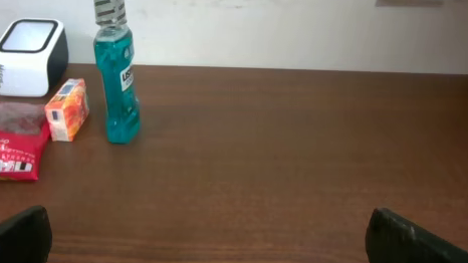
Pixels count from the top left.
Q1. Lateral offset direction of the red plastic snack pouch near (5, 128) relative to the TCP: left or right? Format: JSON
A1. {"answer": "left"}

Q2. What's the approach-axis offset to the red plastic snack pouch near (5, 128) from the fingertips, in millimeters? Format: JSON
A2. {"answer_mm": 249}

